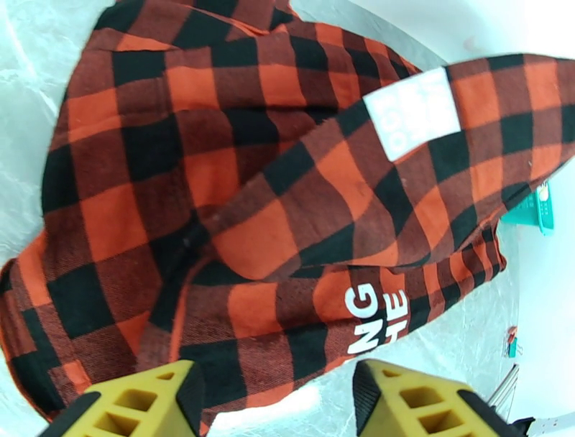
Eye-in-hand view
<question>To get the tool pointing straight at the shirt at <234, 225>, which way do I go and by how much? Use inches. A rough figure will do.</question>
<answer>left by 1 / up by 0</answer>
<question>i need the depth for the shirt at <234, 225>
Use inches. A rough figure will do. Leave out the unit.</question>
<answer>7</answer>
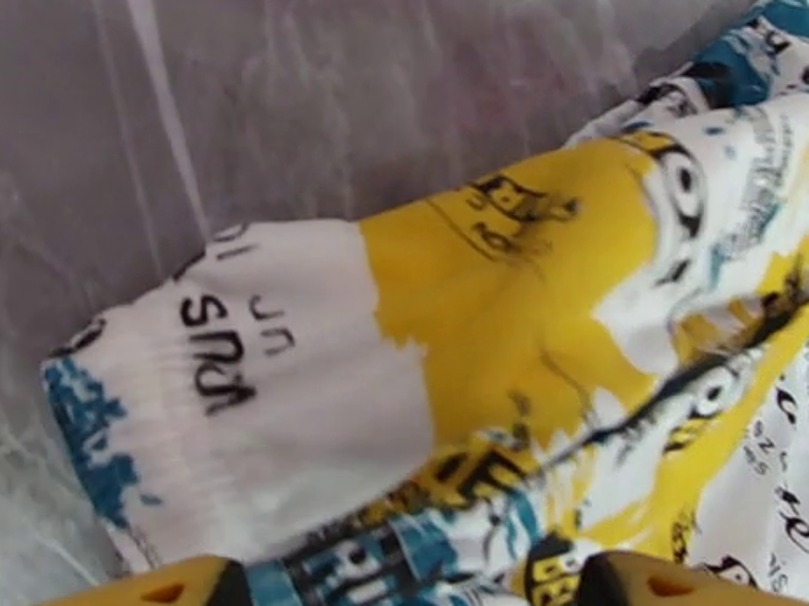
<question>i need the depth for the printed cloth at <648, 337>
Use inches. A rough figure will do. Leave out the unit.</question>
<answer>5</answer>
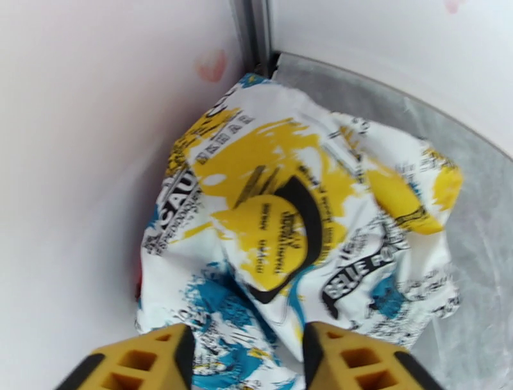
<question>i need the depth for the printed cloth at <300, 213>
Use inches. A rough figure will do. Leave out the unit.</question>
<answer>6</answer>
